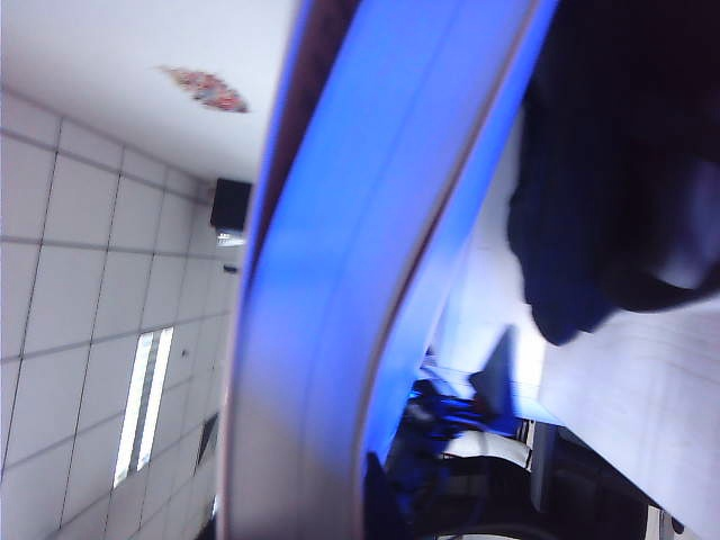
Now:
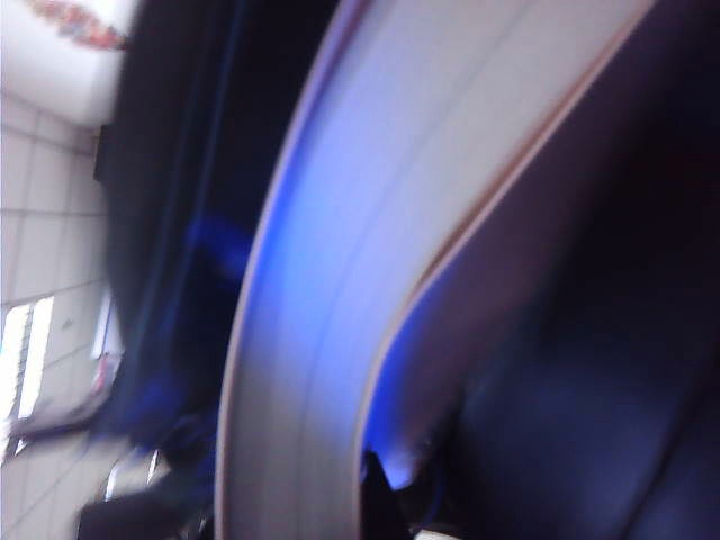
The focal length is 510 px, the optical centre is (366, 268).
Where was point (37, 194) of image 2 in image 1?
[165, 237]
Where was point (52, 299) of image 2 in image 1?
[172, 330]
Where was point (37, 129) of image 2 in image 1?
[167, 182]
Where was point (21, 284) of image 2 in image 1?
[149, 314]
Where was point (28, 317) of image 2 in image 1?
[152, 345]
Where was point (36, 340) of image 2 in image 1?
[159, 366]
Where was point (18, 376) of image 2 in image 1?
[142, 398]
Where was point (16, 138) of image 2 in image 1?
[150, 190]
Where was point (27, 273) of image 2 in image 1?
[154, 307]
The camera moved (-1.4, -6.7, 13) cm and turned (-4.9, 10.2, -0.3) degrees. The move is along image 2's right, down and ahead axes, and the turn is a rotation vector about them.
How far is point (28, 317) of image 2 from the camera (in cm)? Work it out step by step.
Match in image 1: (152, 345)
Lens distortion: small
With the camera's turn undone = (152, 345) rotated by (4.9, -10.2, 0.3) degrees = (38, 305)
Shift in y = 305 - 317 = -12 px
Pixels from centre = 305 - 268 = 37 px
Depth = (focal length * move down - pixels from centre * move ahead) / shift = (510 * (-6.7) - 37 * 13) / (-12) = (-3417 - 481) / (-12) = -3898 / (-12) = 324.8 cm
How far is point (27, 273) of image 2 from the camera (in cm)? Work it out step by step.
Match in image 1: (154, 307)
Lens distortion: small
With the camera's turn undone = (154, 307) rotated by (4.9, -10.2, 0.3) degrees = (38, 263)
Shift in x = 38 - 27 = 11 px
Pixels from centre = 38 - 366 = -328 px
Depth = (focal length * move right - pixels from centre * move ahead) / shift = (510 * (-1.4) - (-328) * 13) / 11 = (-714 - (-4264)) / 11 = 3550 / 11 = 322.7 cm
